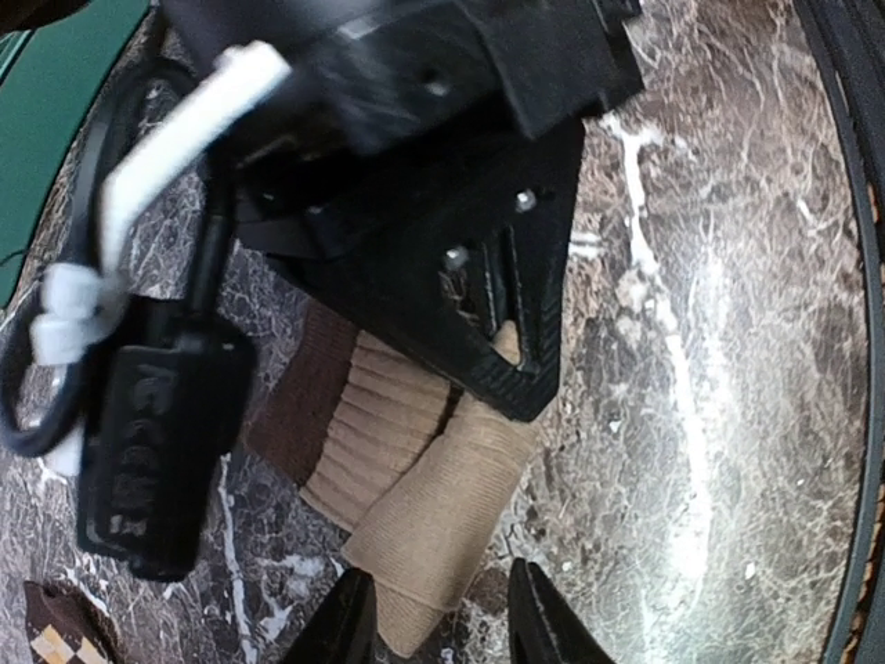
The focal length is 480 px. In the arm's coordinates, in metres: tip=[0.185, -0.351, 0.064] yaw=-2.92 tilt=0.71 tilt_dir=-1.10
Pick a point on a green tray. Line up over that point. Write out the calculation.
Green tray: pixel (57, 65)
Where the gripper would land: (464, 554)
Gap right in the picture ≈ -0.259 m
Gap up in the picture ≈ 0.266 m
Picture right, in the arm's axes = (cos(yaw), sin(yaw)) = (cos(-2.92), sin(-2.92)) = (-0.976, -0.220)
Picture up, in the arm's axes = (-sin(yaw), cos(yaw)) = (0.220, -0.976)
Move = gap right × picture right + gap up × picture up = -0.259 × (-0.976, -0.220) + 0.266 × (0.220, -0.976) = (0.311, -0.203) m
Target = tip + move = (0.185, -0.351) + (0.311, -0.203) = (0.496, -0.554) m
Length of the move = √(0.311² + (-0.203)²) = 0.371 m
Lined up already (within 0.02 m)? 0.371 ≥ 0.02, so no
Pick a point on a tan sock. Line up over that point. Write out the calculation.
Tan sock: pixel (392, 407)
Where the gripper would land: (464, 554)
Gap right in the picture ≈ -0.022 m
Gap up in the picture ≈ 0.043 m
Picture right, in the arm's axes = (cos(yaw), sin(yaw)) = (cos(-2.92), sin(-2.92)) = (-0.976, -0.220)
Picture up, in the arm's axes = (-sin(yaw), cos(yaw)) = (0.220, -0.976)
Move = gap right × picture right + gap up × picture up = -0.022 × (-0.976, -0.220) + 0.043 × (0.220, -0.976) = (0.031, -0.037) m
Target = tip + move = (0.185, -0.351) + (0.031, -0.037) = (0.216, -0.388) m
Length of the move = √(0.031² + (-0.037)²) = 0.048 m
Lined up already (within 0.02 m)? 0.048 ≥ 0.02, so no
